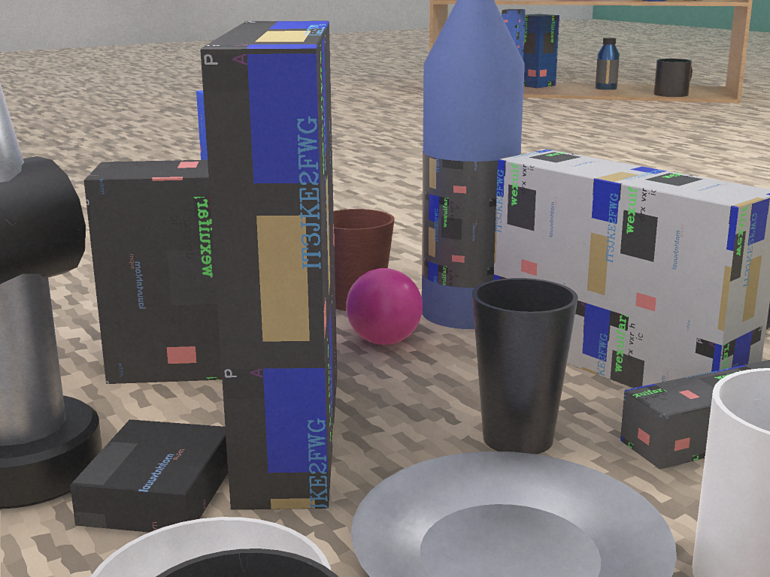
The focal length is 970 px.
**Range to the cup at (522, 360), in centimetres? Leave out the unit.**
62.9

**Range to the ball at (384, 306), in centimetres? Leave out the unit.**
80.8

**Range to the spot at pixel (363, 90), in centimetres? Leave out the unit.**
238.0

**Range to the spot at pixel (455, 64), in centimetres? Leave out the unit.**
80.8

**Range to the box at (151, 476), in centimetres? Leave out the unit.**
57.9

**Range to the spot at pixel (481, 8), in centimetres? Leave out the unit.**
81.2

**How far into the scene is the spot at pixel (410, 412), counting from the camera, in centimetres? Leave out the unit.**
72.2

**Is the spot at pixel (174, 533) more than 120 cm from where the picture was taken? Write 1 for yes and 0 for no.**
0

